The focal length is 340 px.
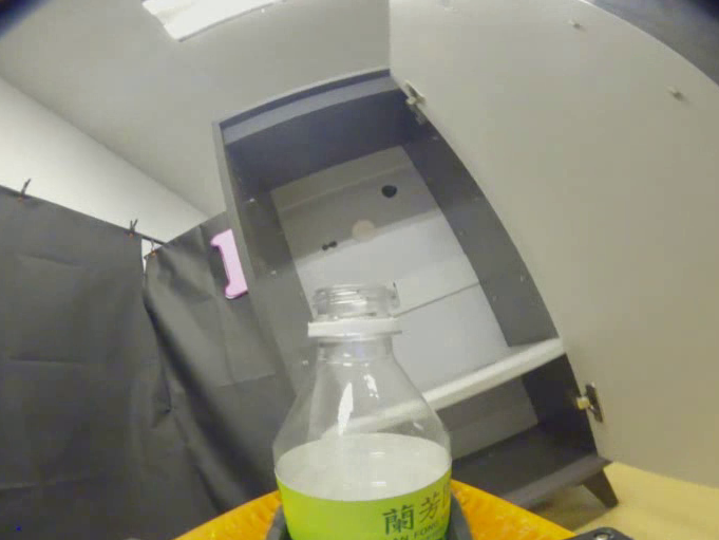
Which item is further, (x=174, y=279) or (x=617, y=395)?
(x=174, y=279)

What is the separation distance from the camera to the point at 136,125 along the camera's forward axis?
1.679 meters

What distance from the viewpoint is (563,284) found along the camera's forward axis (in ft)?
1.137

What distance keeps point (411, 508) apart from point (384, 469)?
0.017 meters

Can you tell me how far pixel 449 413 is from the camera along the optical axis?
587mm

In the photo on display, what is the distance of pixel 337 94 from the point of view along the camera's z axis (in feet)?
1.862

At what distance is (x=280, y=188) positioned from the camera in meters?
0.822

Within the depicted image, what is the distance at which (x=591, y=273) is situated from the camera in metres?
0.288

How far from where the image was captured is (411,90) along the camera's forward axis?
1.685ft

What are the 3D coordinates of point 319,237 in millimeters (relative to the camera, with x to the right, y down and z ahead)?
(-90, -85, 758)

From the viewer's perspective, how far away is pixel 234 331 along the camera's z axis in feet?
3.384

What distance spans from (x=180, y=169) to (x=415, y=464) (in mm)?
2757

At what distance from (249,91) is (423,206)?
182.3 cm

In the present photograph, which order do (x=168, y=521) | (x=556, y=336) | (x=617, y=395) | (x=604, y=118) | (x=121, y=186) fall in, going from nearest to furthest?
(x=604, y=118) < (x=617, y=395) < (x=556, y=336) < (x=168, y=521) < (x=121, y=186)

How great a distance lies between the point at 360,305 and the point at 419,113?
22.32 inches

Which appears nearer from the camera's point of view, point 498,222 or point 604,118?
point 604,118

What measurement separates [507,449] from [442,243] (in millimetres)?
499

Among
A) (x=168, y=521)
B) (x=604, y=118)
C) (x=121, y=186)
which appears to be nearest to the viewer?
(x=604, y=118)

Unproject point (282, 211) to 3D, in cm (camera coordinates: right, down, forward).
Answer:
(-18.5, -16.3, 79.5)

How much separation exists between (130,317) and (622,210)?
51.73 inches

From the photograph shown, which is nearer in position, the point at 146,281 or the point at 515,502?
the point at 515,502

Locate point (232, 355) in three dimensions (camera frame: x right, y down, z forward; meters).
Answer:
(-0.407, 0.301, 0.990)

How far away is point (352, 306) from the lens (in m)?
0.108
